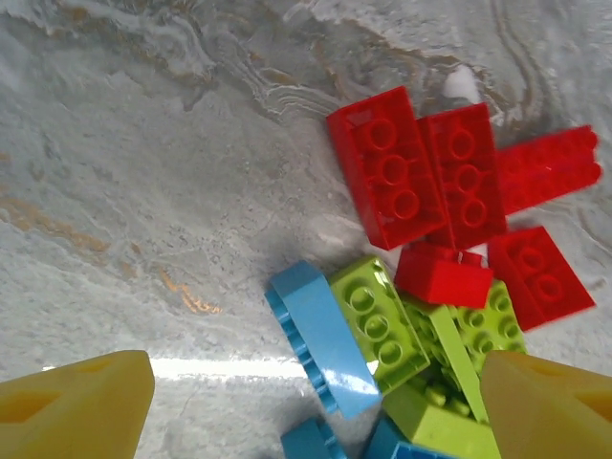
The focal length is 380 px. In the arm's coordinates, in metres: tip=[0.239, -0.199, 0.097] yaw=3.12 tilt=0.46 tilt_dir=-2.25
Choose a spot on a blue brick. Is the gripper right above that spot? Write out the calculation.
Blue brick: pixel (320, 335)
Where the gripper would land: (270, 303)
Offset right in the picture ≈ 0.018 m
Offset up in the picture ≈ -0.013 m
Picture right, in the arm's axes = (cos(yaw), sin(yaw)) = (cos(3.12), sin(3.12)) = (-1.000, 0.022)
Picture up, in the arm's axes = (-sin(yaw), cos(yaw)) = (-0.022, -1.000)
Move = offset right · picture right + offset up · picture up = 0.018 · (-1.000, 0.022) + (-0.013) · (-0.022, -1.000) = (-0.018, 0.013) m
New position = tip + move = (0.239, -0.199) + (-0.018, 0.013) = (0.221, -0.186) m
Distance to move = √((-0.018)² + 0.013²) = 0.022 m
Lined up (within 0.02 m)? 0.022 ≥ 0.02, so no
